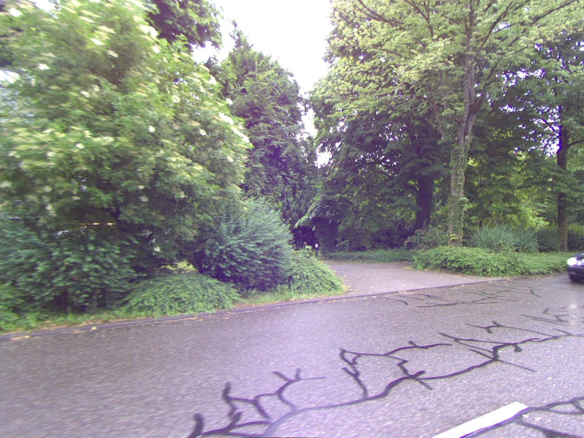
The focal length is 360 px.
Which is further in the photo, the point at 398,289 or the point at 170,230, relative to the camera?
the point at 398,289

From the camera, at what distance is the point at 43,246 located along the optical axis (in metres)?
5.68

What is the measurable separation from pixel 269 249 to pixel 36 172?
4587mm

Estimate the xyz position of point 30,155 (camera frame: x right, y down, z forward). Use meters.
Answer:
(-3.65, -0.84, 4.94)

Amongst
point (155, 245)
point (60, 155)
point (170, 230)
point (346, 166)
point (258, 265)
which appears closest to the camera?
point (60, 155)

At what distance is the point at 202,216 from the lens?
24.7 ft

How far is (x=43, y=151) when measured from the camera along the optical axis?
4.92 meters

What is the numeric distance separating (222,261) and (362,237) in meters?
20.3

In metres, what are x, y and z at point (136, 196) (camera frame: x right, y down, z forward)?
(-2.62, -0.36, 6.00)

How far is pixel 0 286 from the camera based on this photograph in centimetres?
562

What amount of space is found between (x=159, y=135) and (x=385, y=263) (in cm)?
1120

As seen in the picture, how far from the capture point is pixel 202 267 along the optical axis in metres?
8.37

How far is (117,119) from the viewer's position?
5398 millimetres

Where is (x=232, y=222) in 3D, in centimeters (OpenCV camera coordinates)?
(-130, 7, 774)

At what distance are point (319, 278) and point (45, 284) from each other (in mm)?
5635

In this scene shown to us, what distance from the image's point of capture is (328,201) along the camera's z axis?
19.7 metres

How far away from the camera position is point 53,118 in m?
5.27

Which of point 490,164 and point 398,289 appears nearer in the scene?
point 398,289

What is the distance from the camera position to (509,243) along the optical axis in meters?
13.1

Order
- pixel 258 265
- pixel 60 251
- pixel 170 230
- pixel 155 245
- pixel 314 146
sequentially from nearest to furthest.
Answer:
pixel 60 251
pixel 155 245
pixel 170 230
pixel 258 265
pixel 314 146

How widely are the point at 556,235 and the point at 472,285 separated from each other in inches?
470

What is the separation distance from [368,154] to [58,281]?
18894mm

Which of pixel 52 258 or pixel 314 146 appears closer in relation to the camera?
pixel 52 258
